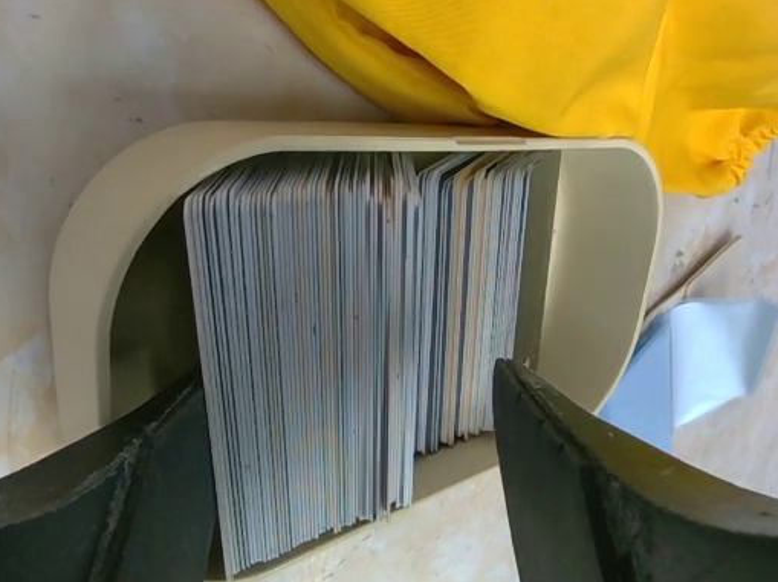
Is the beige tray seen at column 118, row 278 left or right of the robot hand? left
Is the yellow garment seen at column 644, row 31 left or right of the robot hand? right
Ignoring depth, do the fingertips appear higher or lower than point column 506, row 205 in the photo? lower
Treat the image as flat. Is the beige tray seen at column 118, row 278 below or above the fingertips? above
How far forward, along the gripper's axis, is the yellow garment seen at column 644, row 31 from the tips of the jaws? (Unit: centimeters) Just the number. 6.7
